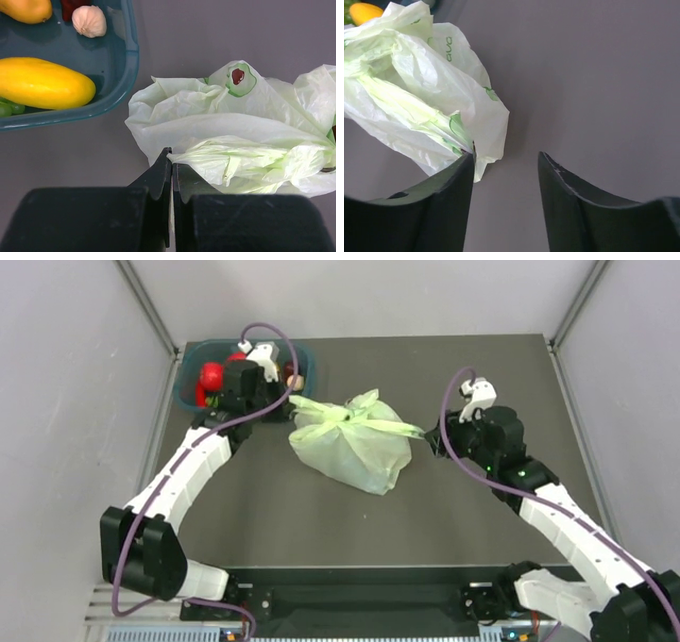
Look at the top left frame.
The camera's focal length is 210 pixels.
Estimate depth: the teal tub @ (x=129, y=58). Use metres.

The depth is 0.253 m.

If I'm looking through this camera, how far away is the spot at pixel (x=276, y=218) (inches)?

Somewhere near 1.2 in.

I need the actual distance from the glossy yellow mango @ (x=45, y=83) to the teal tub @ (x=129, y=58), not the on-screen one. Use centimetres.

Best guess: 10.6 cm.

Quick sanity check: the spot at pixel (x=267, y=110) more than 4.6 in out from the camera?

yes

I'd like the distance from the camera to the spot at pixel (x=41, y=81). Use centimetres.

Roughly 24.2 cm from the viewpoint.

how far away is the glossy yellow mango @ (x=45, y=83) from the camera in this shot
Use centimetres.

I'd estimate 24.4 cm.

